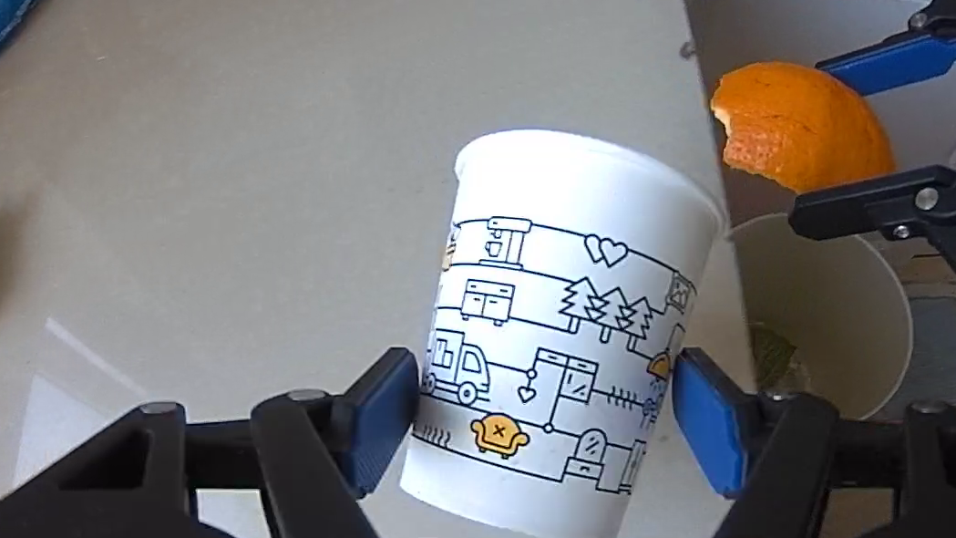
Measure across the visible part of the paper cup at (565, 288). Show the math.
Real span: about 8.0 cm
Opposite edges: (501, 528), (605, 141)
Span in the image = sqrt((605 - 501)^2 + (528 - 141)^2) = 401 px
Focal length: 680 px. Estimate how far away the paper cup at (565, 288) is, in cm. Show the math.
Depth = focal length * real span / span in the image = 680 * 8.0 / 401 = 13.6 cm
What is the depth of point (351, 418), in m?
0.104
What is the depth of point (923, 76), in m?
0.209
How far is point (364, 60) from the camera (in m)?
0.317
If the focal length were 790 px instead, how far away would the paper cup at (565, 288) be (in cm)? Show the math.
Depth = focal length * real span / span in the image = 790 * 8.0 / 401 = 15.8 cm
